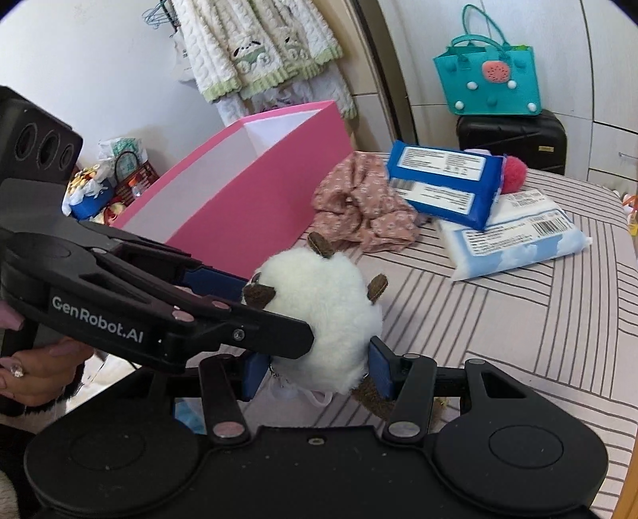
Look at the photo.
- From where the camera is, is pixel <237, 154> the more distant one compared to the plush toy located at <327, 319>? Reply YES or NO.
= YES
- Straight-line distance, the teal bag located at <490, 80> to the blue pack located at <443, 184> in millimetres? Just the number.
= 637
- I'm trying to figure out if the pink pompom located at <514, 170> or pixel <340, 498> is closer to the camera. Which?
= pixel <340, 498>
- Find the depth of the blue pack located at <443, 184>. Use millimetres. Just the number.
= 255
- Tell me how far it is between the pink pompom located at <514, 170> and pixel <329, 53>. Use millimetres. Just the number.
= 987
- Is the separation between the teal bag located at <490, 80> and the camera under 1000 mm? Reply YES or NO.
= YES
- Figure out the depth difference between pixel <420, 225> and the closer pixel <366, 336>
Use millimetres. Just the number.
= 149
- From where this photo was taken, how far away is pixel <188, 185> in millimetres? Just the number.
= 412
